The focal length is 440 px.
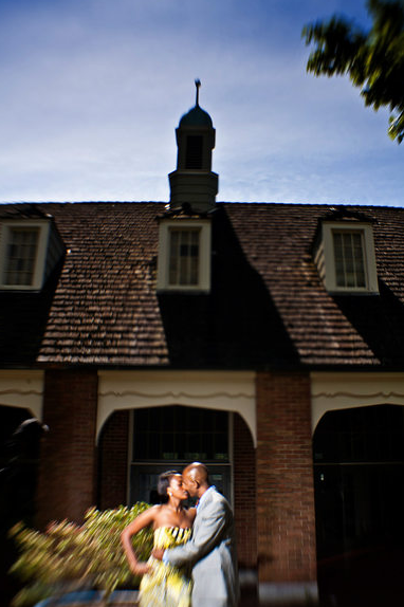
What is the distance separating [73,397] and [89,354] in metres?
0.80

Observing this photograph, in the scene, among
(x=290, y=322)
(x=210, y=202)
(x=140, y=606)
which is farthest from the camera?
(x=210, y=202)

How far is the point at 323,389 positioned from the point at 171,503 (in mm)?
3929

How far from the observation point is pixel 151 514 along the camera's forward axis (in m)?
4.55

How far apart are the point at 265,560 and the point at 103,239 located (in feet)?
24.9

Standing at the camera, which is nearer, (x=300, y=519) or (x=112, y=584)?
(x=112, y=584)

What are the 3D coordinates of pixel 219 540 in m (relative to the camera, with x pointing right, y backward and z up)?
(0.17, -4.29, -2.30)

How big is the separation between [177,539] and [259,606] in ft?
11.1

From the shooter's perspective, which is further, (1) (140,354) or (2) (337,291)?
(2) (337,291)

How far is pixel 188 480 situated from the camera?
4.67 meters

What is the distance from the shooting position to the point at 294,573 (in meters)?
6.96

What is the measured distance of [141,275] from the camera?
30.8 feet

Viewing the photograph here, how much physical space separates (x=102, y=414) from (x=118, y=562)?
3.21 m

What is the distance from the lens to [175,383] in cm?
769

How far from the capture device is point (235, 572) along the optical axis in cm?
436

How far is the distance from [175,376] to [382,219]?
796 cm

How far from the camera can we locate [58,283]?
9.15 metres

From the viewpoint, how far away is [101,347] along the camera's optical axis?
763 centimetres

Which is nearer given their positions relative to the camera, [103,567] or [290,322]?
[103,567]

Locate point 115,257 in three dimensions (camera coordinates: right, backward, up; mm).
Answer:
(-1962, -10015, 1048)

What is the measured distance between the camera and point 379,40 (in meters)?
5.61

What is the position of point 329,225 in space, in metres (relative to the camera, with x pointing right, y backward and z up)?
(2.72, -9.41, 1.66)

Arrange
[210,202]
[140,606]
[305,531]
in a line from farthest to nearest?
[210,202] → [305,531] → [140,606]
